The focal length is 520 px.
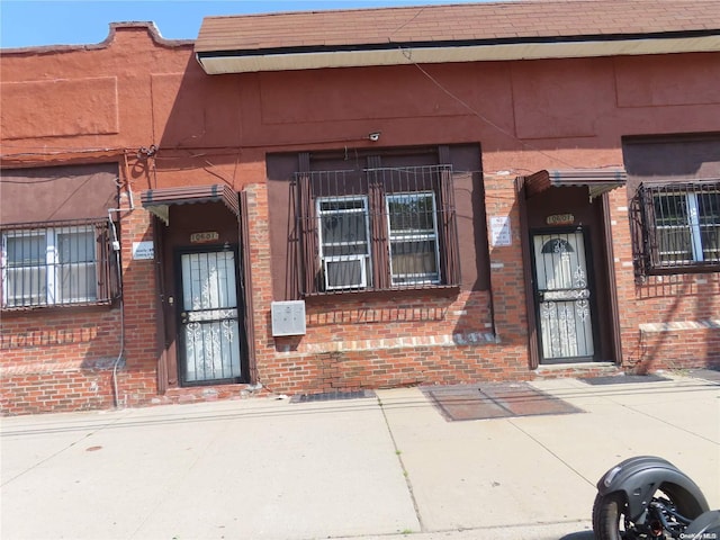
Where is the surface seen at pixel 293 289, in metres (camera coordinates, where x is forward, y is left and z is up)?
(7.81, 1.01, -0.30)

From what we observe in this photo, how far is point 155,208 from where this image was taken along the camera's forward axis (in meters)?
7.22

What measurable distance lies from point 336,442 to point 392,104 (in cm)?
519

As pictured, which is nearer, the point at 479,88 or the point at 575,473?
the point at 575,473

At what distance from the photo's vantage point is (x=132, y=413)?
23.6 feet

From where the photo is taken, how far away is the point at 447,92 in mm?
8062

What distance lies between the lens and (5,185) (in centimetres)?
789

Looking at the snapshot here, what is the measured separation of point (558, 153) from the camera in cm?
809

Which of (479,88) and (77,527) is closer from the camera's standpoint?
(77,527)

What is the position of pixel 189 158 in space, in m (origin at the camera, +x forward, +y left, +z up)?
(7.87, 2.59, 1.70)

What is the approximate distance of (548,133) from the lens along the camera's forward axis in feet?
26.6

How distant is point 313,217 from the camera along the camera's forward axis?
784 cm

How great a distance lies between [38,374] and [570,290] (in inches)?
318

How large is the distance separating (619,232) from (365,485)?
5981 millimetres

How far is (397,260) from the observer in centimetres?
800

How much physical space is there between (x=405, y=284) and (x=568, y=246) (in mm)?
2722

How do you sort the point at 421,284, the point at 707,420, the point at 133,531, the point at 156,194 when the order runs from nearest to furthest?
the point at 133,531, the point at 707,420, the point at 156,194, the point at 421,284

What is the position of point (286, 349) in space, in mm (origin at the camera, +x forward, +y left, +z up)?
(7688, 1095, -1179)

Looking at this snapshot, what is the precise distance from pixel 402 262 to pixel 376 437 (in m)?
3.24

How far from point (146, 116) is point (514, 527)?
740cm

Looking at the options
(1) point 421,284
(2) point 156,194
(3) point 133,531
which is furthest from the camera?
(1) point 421,284

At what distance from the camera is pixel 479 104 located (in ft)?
26.5

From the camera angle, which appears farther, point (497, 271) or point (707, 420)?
point (497, 271)
